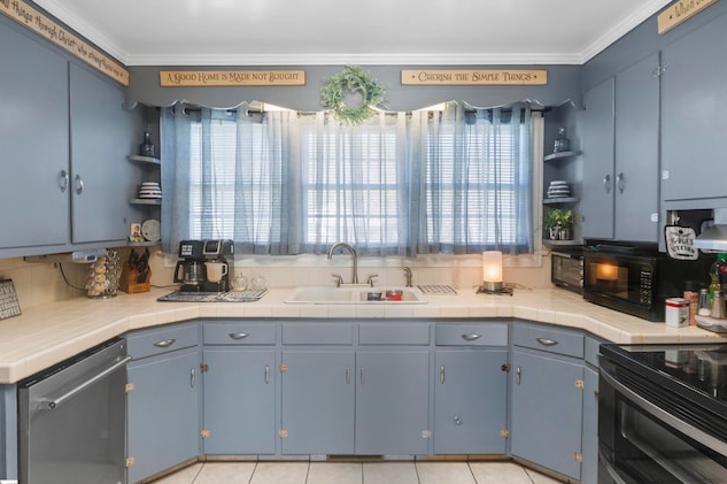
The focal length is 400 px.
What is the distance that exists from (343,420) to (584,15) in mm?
2626

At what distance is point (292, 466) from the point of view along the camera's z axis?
2373 millimetres

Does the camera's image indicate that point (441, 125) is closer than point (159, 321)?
No

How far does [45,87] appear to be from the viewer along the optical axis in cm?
197

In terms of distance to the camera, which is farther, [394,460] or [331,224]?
[331,224]

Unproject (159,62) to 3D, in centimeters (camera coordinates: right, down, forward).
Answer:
(-136, -119, 268)

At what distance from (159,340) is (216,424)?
60 cm

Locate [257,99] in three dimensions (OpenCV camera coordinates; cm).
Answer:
(-70, -95, 269)

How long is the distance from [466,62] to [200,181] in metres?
2.01

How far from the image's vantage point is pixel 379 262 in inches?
116

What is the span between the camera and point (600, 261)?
7.51 feet

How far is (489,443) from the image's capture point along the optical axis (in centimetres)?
236

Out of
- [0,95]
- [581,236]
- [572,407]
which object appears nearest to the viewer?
[0,95]

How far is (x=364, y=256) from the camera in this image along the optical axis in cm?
291

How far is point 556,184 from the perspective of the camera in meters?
2.74

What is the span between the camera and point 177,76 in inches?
105

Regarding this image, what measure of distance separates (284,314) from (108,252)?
1313 millimetres

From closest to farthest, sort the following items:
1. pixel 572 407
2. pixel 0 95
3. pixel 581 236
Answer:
pixel 0 95 → pixel 572 407 → pixel 581 236

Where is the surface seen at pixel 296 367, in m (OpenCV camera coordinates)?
(-0.38, 0.72, 2.33)

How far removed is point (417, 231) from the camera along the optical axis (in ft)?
9.42

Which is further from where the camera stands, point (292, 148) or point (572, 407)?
point (292, 148)

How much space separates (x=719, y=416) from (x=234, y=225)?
267 cm

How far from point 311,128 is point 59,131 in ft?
4.82
